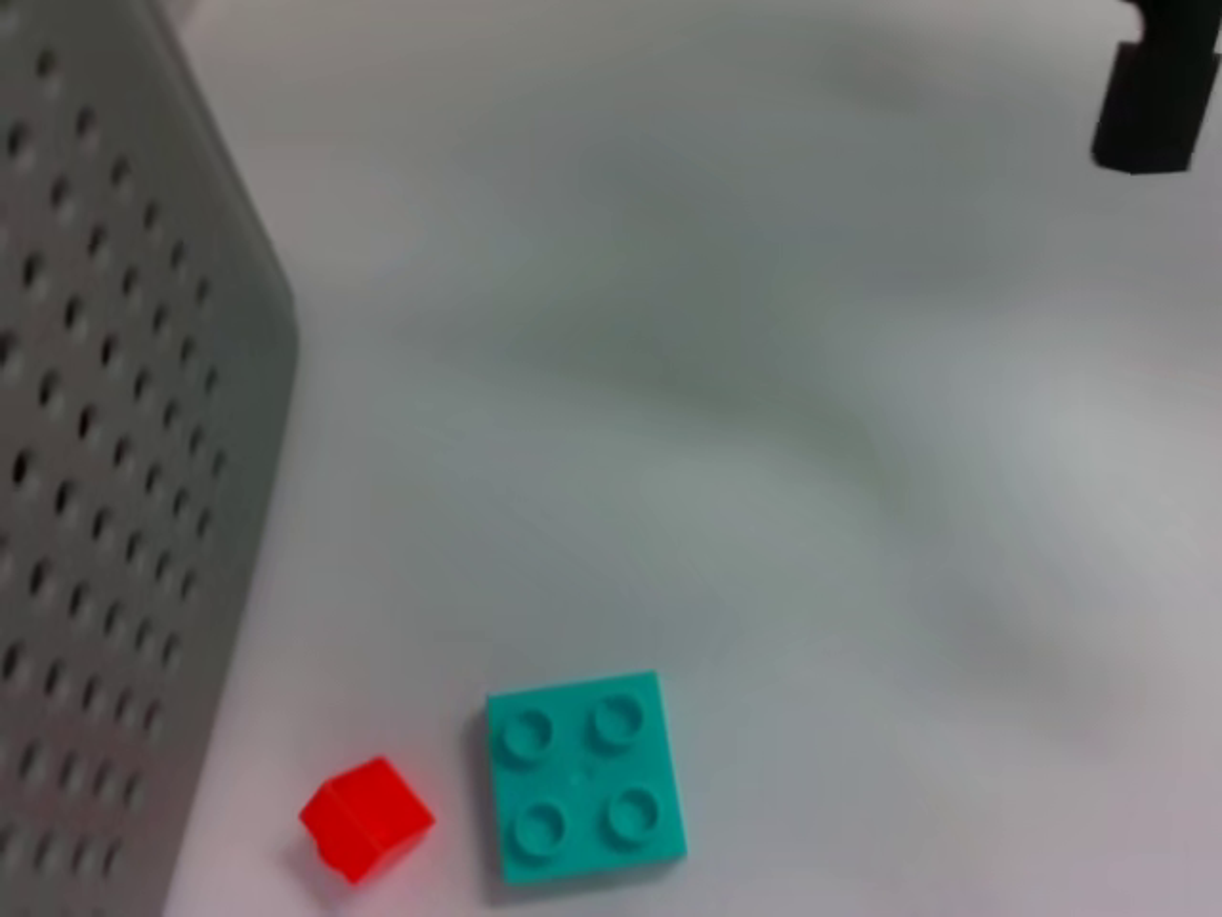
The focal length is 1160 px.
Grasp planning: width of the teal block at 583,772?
3.1 centimeters

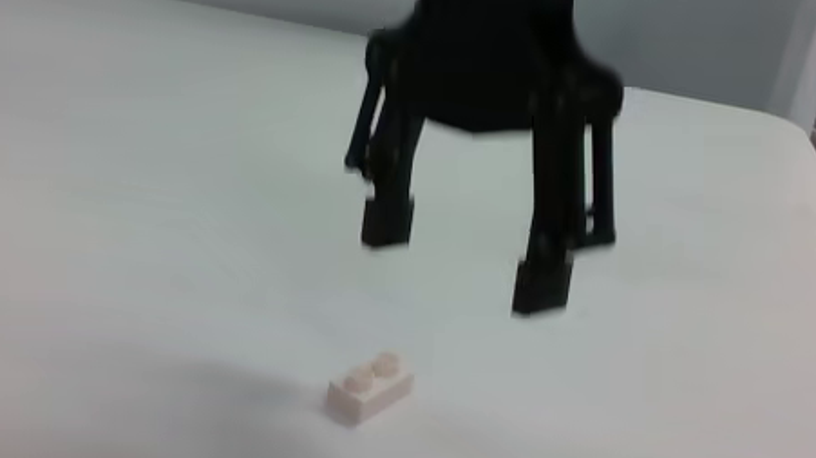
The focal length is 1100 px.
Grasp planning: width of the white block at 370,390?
1.7 centimeters

